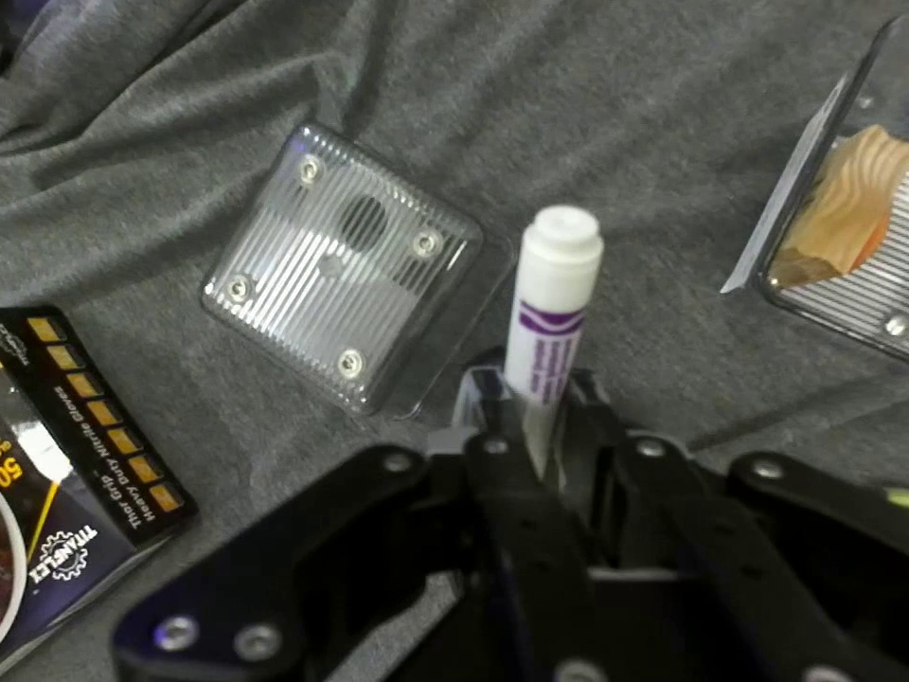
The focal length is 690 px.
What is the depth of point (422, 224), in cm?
25.0
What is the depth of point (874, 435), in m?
0.295
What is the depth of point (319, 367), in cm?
25.7
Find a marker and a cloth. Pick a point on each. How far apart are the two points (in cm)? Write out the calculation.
Marker: at (561, 240), depth ≈ 12.6 cm
Cloth: at (621, 107), depth ≈ 31.2 cm
Difference across the image ≈ 11.0 cm
Depth difference = 31.2 - 12.6 = 18.6 cm
Total distance = √(difference across the image² + depth difference²) = √(11.0² + 18.6²) = 21.6 cm
